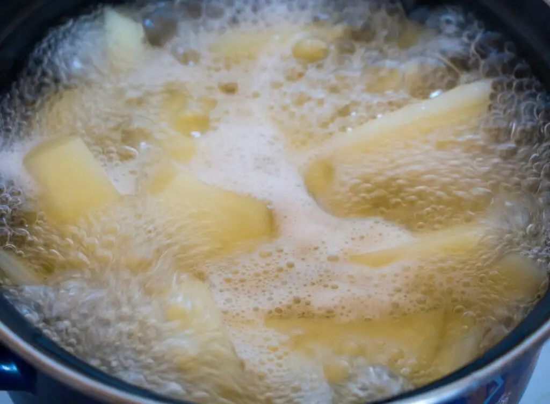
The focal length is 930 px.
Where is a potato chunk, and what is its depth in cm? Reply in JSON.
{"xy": [410, 162], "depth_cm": 33.4}
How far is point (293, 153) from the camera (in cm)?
34.4
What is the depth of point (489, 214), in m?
0.320
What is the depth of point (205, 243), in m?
0.313
